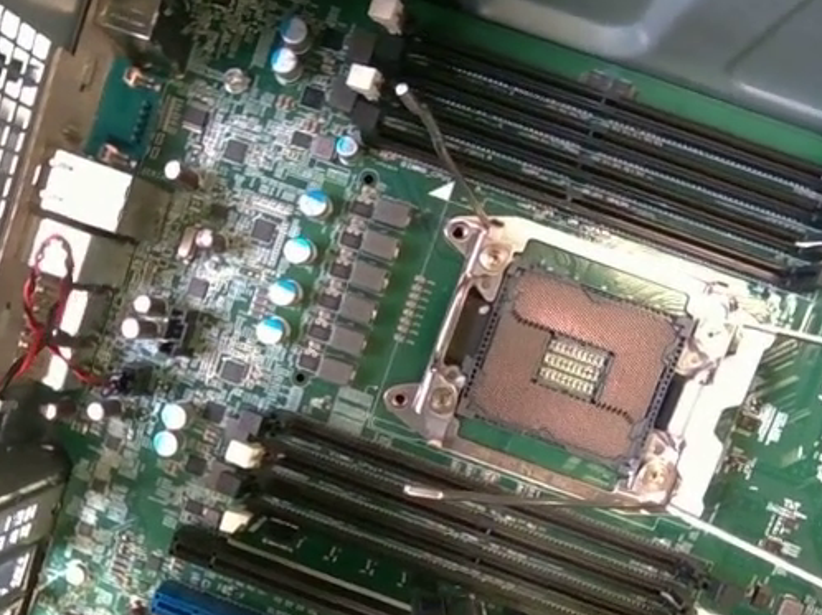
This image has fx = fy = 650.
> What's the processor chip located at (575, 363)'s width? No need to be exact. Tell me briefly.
The width of the processor chip located at (575, 363) is 6 centimeters.
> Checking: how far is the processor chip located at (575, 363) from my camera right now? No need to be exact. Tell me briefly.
The processor chip located at (575, 363) sits 20 centimeters from the camera.
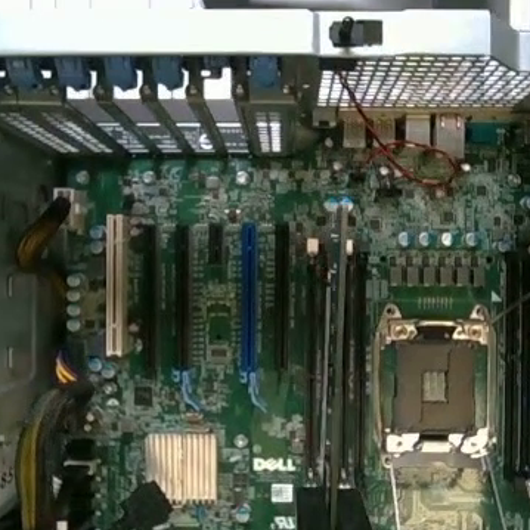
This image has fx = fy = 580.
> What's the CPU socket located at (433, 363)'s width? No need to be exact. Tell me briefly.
The width of the CPU socket located at (433, 363) is 8 centimeters.
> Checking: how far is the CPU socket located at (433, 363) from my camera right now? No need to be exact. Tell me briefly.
The CPU socket located at (433, 363) sits 36 centimeters from the camera.
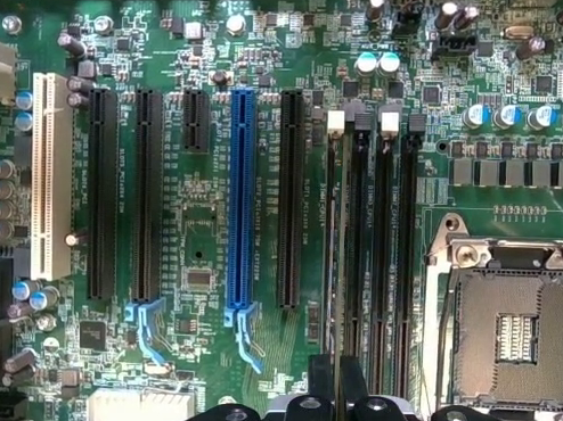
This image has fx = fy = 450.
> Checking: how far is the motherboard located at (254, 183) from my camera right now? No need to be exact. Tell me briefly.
The motherboard located at (254, 183) sits 19 centimeters from the camera.
